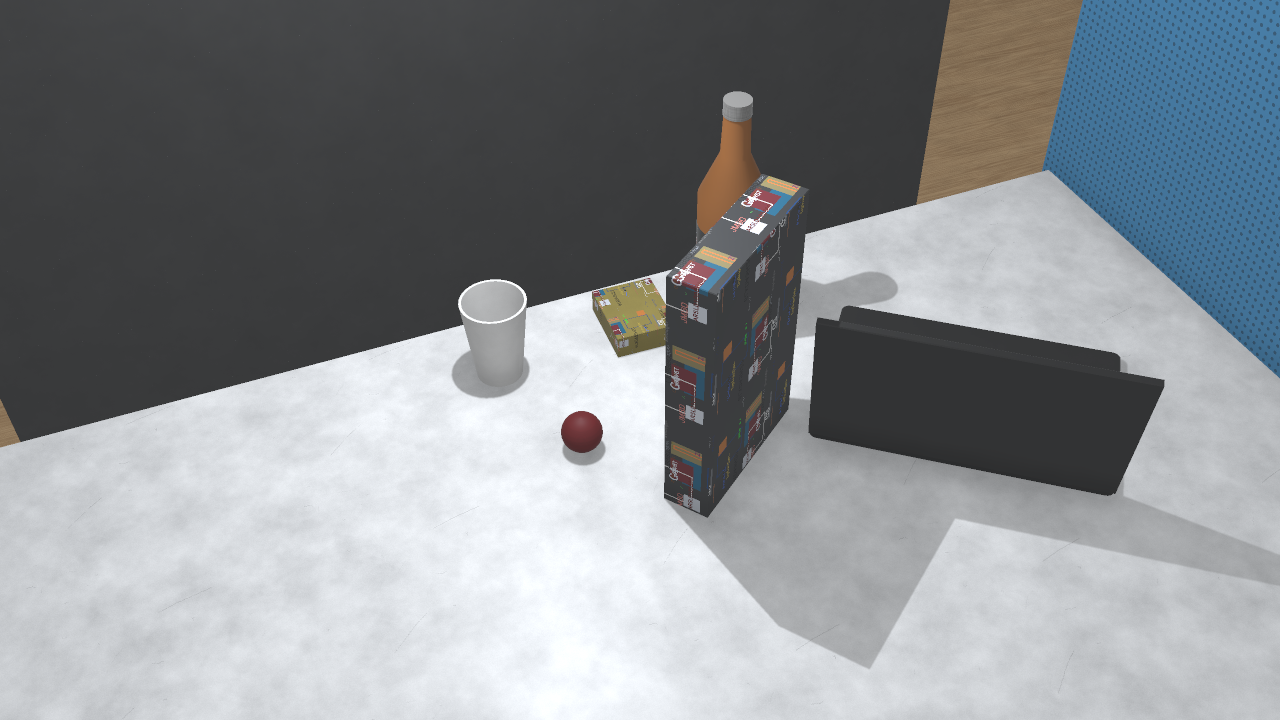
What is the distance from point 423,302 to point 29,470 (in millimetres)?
636

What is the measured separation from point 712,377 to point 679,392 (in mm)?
49

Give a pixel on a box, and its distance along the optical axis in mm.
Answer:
[631,316], 1500 mm

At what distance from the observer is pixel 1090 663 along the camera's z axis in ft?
3.908

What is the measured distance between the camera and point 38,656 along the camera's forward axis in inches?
47.41

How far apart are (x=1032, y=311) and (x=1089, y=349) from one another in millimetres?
91

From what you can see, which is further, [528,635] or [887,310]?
[887,310]

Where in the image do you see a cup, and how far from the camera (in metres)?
[497, 338], 1.399 metres

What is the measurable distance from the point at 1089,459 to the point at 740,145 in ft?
1.522

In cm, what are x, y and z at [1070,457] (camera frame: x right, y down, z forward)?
(42.2, 9.6, 129.8)

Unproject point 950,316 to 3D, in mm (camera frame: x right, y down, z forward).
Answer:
(361, -51, 1540)

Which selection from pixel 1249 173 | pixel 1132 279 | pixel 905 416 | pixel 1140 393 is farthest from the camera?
pixel 1132 279

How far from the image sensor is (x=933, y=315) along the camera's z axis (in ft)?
5.057

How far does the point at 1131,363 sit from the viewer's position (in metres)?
1.479

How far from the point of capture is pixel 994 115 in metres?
3.430

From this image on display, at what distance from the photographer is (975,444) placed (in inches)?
52.17

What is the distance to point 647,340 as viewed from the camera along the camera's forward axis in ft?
4.888

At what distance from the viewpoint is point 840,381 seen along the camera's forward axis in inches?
51.23

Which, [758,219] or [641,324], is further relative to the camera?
[641,324]
